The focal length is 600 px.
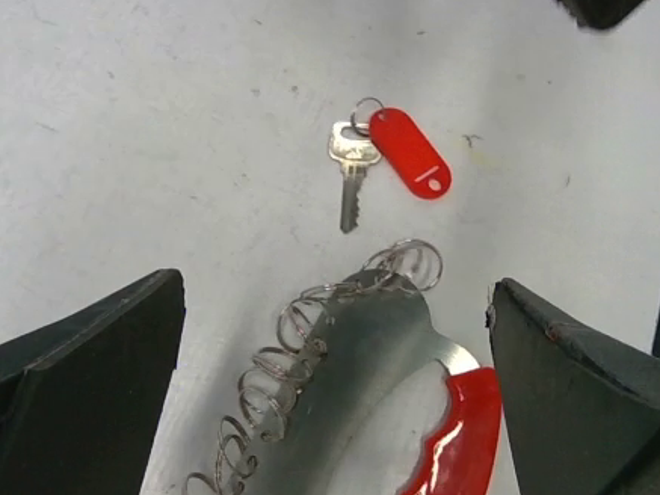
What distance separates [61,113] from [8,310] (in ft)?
0.281

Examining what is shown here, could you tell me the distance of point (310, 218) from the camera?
25.5 cm

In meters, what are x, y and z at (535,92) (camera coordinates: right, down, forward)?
(0.102, -0.076, 0.286)

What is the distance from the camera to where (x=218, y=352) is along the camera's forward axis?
0.236 m

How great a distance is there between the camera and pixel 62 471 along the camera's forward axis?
3.66 inches

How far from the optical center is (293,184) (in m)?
0.259

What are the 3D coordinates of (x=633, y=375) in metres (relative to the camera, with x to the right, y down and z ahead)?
(0.044, 0.019, 0.085)

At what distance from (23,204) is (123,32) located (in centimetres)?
9.1

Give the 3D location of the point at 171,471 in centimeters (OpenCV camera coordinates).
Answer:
(-5.8, 8.2, 22.2)

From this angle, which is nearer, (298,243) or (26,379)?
(26,379)

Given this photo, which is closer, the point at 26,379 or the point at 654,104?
the point at 26,379

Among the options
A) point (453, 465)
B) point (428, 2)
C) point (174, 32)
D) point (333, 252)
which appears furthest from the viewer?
point (428, 2)

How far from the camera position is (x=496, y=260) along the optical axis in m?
0.259

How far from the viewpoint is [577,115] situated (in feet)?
0.934

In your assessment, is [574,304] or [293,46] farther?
[293,46]

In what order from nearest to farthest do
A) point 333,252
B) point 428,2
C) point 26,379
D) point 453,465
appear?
1. point 26,379
2. point 453,465
3. point 333,252
4. point 428,2

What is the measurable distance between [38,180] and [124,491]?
17.1 centimetres

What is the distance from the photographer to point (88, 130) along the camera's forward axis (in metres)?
0.256

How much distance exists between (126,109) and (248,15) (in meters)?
0.074

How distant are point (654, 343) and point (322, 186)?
6.37 inches

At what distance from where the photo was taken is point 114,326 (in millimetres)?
110

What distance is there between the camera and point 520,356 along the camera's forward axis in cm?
11.9

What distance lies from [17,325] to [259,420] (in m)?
0.099
